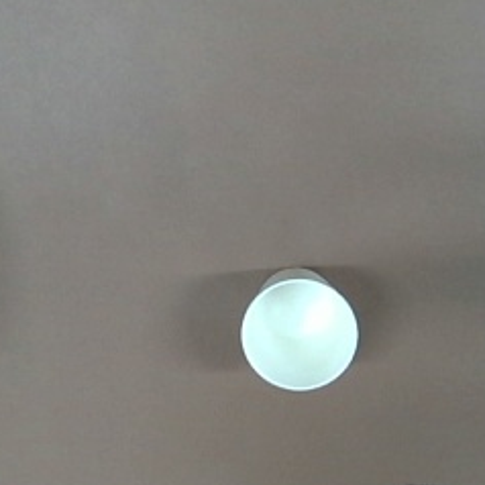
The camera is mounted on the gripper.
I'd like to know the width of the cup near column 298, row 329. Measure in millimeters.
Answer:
That'd be about 73 mm.
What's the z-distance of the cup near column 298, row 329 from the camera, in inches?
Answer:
20.2 in or so.
